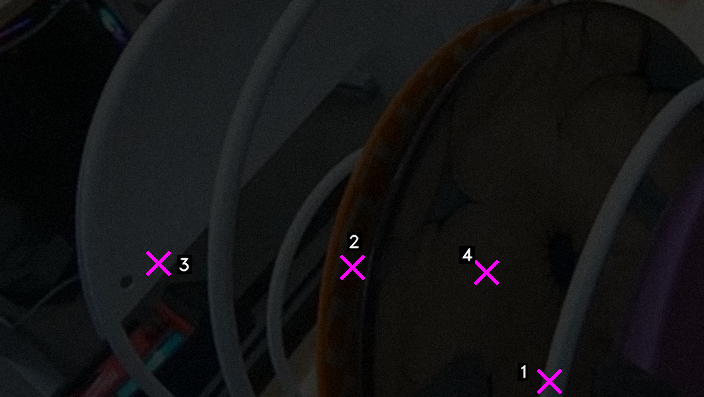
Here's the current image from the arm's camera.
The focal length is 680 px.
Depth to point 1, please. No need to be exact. 14 cm
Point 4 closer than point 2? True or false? false
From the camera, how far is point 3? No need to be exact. 22 cm
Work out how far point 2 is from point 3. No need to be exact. 7 cm
